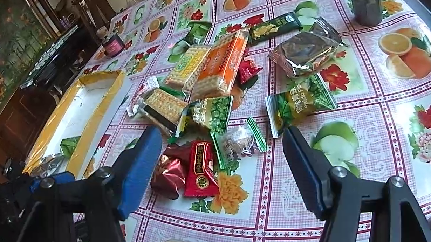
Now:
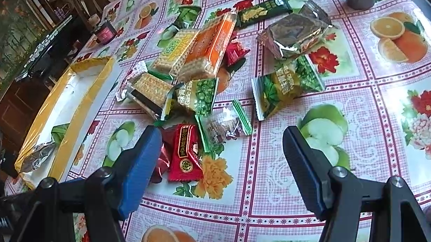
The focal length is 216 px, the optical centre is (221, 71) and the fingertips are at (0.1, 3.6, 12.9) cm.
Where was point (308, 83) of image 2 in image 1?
[321, 102]
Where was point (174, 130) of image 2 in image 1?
[189, 147]
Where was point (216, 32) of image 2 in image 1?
[229, 50]
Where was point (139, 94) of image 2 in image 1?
[151, 110]
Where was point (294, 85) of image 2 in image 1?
[307, 104]
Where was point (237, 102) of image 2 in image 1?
[251, 119]
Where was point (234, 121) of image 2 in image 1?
[249, 138]
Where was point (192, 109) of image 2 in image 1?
[207, 126]
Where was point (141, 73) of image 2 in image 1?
[153, 89]
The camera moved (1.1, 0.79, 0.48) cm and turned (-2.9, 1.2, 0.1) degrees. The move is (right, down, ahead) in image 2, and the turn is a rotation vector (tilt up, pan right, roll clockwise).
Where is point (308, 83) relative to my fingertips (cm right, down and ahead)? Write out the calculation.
Same point in image 1: (321, 102)
Lens distortion: too large to triangulate
Depth ≈ 18.0 cm
Right of the camera ≈ 7.7 cm
Down from the camera ≈ 1.0 cm
Offset = (right, down, depth) - fingertips = (7.7, 1.0, 18.0) - (0.1, 3.6, 12.9) = (7.6, -2.6, 5.1) cm
Between the fingers? no
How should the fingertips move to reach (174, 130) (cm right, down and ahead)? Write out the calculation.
Same point in image 1: (189, 147)
Lens distortion: too large to triangulate
Depth ≈ 20.7 cm
Right of the camera ≈ -4.7 cm
Down from the camera ≈ 5.8 cm
Offset = (right, down, depth) - fingertips = (-4.7, 5.8, 20.7) - (0.1, 3.6, 12.9) = (-4.8, 2.2, 7.8) cm
Between the fingers? no
